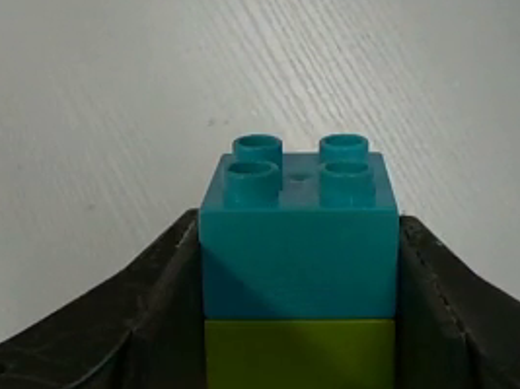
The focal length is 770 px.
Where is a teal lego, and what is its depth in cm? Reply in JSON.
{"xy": [295, 226], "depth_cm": 12.2}
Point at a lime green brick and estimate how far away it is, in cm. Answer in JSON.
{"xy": [273, 368], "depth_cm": 12.7}
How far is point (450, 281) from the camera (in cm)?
10.4
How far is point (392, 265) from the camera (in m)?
0.122
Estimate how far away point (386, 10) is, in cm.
39.1
